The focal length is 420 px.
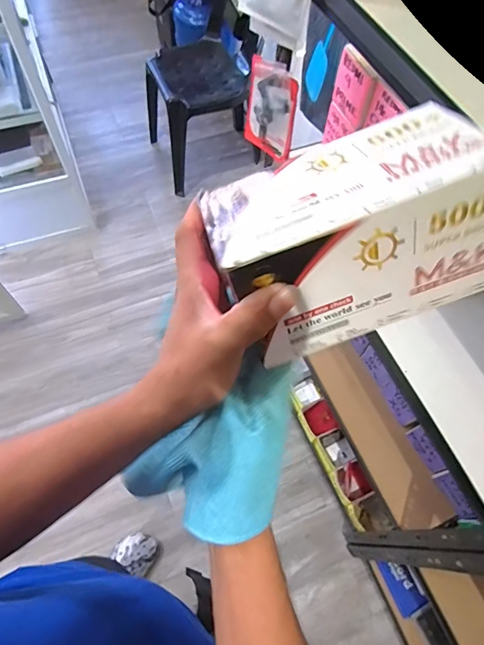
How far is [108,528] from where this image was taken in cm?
126.6

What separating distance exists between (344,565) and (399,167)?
1.305 meters

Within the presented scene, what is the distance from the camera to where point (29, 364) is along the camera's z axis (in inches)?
59.11

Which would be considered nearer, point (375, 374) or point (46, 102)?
point (375, 374)

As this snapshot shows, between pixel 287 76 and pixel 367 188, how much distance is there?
49.3cm

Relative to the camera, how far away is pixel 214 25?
5.426 feet

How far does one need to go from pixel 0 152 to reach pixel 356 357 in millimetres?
1307

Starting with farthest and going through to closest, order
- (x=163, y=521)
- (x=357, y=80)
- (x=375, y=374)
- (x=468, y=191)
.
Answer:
(x=163, y=521)
(x=375, y=374)
(x=357, y=80)
(x=468, y=191)

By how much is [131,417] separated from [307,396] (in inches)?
41.22

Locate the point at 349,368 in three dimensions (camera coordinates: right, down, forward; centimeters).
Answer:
(25.7, 11.0, 100.7)

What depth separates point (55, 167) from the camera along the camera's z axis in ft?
4.770

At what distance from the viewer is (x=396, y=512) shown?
87.6 centimetres

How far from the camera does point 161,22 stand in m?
2.008

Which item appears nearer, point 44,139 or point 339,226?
point 339,226

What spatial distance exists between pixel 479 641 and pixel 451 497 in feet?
1.127

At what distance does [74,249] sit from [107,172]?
45.3 centimetres

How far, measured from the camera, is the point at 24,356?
4.939 ft

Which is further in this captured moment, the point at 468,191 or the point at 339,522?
the point at 339,522

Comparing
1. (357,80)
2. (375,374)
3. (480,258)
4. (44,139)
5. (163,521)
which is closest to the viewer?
(480,258)

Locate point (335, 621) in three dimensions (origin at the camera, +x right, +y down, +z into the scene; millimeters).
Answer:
(264, 844, 1189)

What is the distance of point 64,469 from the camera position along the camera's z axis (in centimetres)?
30.4

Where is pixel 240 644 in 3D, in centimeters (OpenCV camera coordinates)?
(-0.1, 21.6, 28.3)

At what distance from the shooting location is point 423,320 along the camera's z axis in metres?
0.651
